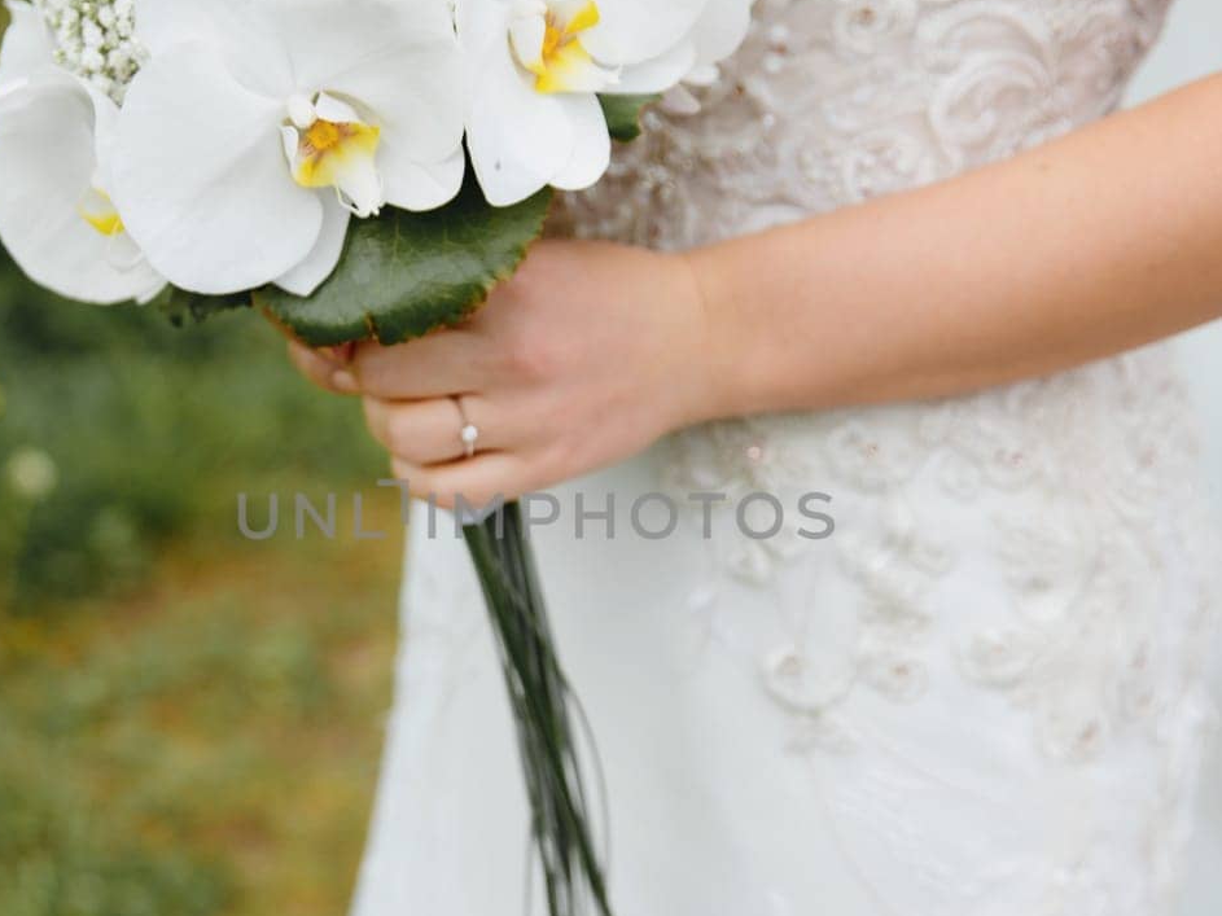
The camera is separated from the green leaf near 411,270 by 816 mm.
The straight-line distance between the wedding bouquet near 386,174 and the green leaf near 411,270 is 29 mm.
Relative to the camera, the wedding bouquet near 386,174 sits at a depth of 803 mm.
